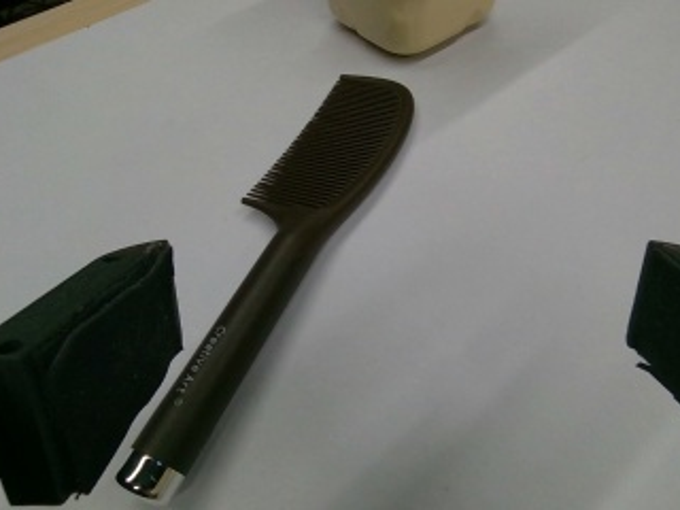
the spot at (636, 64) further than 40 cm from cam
No

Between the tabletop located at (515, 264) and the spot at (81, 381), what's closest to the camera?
The spot at (81, 381)

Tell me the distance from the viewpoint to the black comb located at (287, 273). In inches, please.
Approx. 6.9 in

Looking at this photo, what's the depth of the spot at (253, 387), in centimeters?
Approx. 15.9 cm

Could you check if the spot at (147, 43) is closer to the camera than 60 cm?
Yes

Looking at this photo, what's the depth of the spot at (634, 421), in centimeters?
Approx. 13.8 cm

